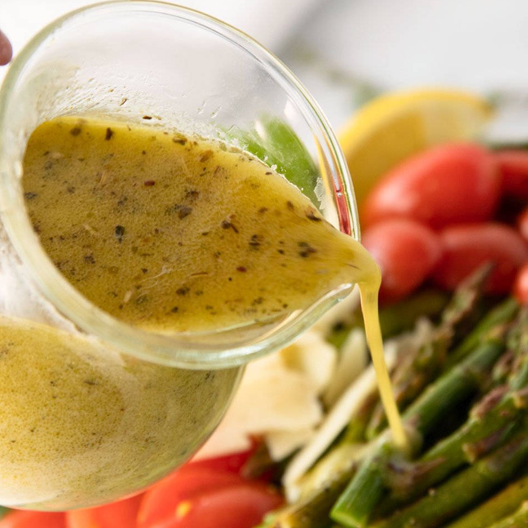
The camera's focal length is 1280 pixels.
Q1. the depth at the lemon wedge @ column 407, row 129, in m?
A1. 0.387 m

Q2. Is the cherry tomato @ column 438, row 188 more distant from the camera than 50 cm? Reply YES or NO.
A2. NO

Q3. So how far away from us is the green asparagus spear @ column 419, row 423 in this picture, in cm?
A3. 28.6 cm

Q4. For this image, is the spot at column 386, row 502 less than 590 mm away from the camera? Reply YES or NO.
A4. YES

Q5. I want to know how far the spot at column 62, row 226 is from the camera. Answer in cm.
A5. 20.7 cm

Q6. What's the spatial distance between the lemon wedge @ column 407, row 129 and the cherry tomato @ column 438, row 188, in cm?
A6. 2.8 cm

